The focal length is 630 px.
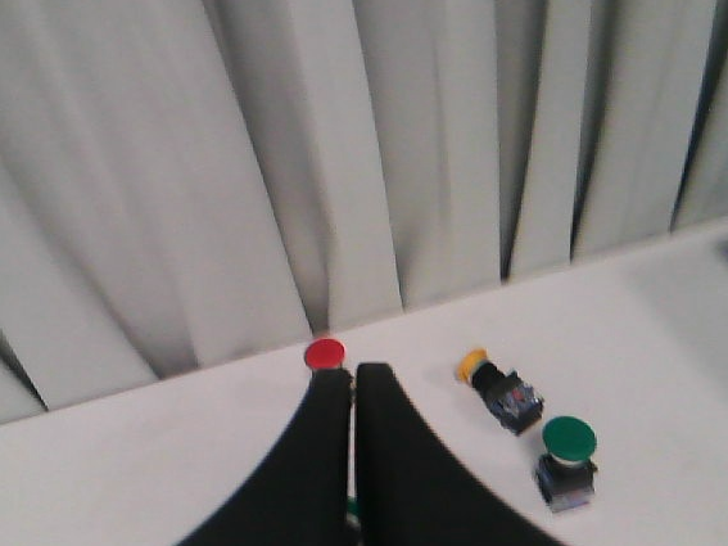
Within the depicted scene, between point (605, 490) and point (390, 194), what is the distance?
324 mm

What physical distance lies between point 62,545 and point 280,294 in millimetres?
287

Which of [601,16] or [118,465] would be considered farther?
[118,465]

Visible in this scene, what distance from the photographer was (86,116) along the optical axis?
488 millimetres

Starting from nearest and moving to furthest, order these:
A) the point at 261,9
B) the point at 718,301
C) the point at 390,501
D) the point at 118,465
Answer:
the point at 390,501 < the point at 261,9 < the point at 118,465 < the point at 718,301

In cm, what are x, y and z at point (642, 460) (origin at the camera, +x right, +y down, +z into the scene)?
(23.3, 15.6, 53.5)

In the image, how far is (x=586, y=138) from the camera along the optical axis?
0.630 meters

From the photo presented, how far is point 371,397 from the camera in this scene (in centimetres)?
10.2

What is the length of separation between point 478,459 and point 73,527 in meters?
0.357

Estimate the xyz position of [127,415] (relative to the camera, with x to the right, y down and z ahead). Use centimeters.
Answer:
(-24.0, 14.4, 65.2)

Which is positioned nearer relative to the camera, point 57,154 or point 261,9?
point 261,9

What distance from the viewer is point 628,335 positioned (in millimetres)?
636

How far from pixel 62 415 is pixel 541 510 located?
478mm

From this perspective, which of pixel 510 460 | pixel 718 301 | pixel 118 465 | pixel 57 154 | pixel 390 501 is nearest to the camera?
pixel 390 501

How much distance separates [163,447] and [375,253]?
10.90 inches

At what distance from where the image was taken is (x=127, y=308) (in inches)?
25.02

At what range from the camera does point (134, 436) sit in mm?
631

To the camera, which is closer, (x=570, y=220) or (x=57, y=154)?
(x=57, y=154)

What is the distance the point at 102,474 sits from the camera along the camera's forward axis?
60.2 centimetres

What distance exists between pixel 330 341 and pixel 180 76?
0.262m

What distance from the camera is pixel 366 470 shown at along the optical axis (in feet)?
0.311

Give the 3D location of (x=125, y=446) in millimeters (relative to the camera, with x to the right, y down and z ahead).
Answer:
(-231, 167, 623)

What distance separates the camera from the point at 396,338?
26.67 inches
